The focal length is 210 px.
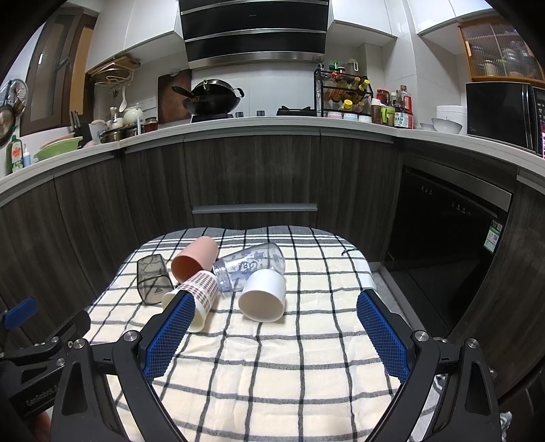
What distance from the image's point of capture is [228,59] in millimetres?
1028

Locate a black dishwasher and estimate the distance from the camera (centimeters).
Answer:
(443, 238), 58.4 centimeters

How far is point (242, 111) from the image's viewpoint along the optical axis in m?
1.248

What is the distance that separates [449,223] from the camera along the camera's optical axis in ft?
1.784

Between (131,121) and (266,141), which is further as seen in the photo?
(131,121)

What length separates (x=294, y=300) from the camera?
35.4 cm

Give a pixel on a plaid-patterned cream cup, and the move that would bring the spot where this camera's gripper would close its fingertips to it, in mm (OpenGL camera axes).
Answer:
(199, 294), offset (-112, -53, -158)

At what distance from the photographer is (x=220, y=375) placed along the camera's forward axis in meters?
0.220

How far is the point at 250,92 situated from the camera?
1189 mm

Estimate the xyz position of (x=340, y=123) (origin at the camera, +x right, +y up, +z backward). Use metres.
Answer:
(0.272, 0.463, -0.760)

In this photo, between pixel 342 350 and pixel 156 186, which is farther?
pixel 156 186

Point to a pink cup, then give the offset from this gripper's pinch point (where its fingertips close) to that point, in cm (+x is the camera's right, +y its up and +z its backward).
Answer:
(194,258), offset (-14.4, -0.8, -22.4)

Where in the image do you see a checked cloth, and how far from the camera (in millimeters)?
[273, 357], 250 millimeters

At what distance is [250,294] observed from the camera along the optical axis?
289 millimetres

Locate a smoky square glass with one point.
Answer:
[152, 279]

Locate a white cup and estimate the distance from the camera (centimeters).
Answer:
(263,294), 28.5 centimeters

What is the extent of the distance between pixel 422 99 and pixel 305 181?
802 mm

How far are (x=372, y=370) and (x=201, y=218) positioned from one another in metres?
0.939

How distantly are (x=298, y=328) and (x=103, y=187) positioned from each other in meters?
0.996

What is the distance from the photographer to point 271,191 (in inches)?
36.55

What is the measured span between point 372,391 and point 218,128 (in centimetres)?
93.2

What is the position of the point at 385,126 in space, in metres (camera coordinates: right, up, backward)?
(0.493, 0.481, -0.755)

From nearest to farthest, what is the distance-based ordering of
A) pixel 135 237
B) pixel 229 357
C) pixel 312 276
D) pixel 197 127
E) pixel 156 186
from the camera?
pixel 229 357, pixel 312 276, pixel 197 127, pixel 156 186, pixel 135 237
